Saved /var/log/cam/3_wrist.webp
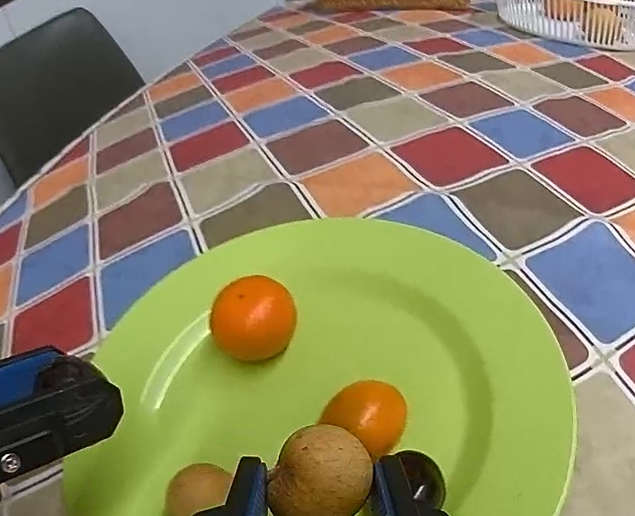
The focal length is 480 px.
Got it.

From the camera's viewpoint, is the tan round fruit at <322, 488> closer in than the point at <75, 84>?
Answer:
Yes
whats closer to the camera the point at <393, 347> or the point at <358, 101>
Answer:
point at <393, 347>
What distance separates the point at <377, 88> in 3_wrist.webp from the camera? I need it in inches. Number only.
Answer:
17.9
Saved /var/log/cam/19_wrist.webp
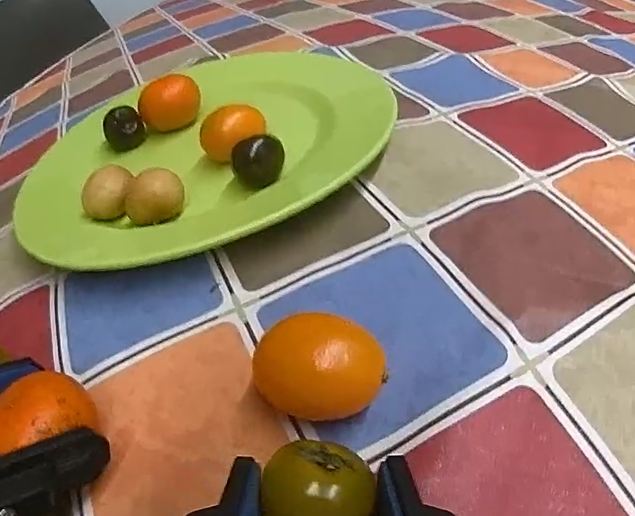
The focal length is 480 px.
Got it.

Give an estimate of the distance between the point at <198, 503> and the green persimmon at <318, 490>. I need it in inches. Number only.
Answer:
1.8
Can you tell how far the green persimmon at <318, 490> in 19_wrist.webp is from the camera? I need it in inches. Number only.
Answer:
3.9
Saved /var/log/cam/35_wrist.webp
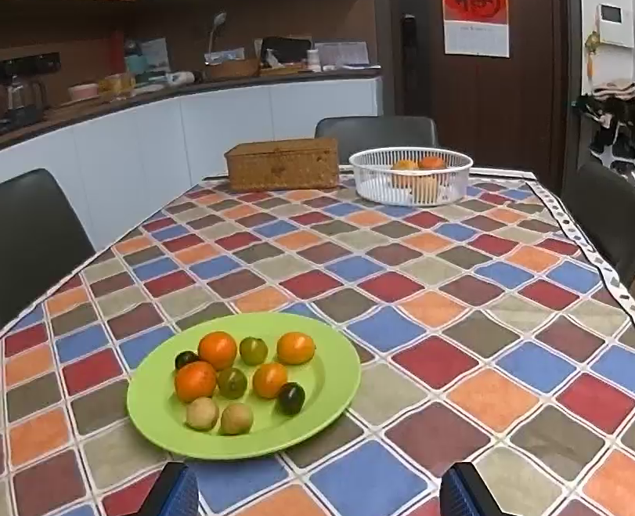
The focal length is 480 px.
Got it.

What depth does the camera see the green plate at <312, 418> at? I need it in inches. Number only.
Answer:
14.7
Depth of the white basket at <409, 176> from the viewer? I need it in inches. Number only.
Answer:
35.1
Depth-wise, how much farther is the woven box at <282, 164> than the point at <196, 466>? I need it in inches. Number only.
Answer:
28.9
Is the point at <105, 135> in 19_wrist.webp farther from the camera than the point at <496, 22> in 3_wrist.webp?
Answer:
No
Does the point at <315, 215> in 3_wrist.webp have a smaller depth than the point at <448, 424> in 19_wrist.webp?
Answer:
No
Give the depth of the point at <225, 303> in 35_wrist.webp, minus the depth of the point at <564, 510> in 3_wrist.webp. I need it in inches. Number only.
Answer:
17.9
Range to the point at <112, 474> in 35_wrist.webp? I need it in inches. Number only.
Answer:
13.5
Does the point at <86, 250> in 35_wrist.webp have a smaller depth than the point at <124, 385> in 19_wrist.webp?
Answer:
No
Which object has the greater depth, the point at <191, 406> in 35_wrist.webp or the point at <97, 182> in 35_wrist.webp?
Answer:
point at <97, 182> in 35_wrist.webp
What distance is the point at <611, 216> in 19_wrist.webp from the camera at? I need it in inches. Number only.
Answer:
7.5
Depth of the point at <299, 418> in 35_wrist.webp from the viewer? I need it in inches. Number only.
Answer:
14.9
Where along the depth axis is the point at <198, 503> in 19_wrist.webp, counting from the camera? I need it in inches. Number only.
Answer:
4.9
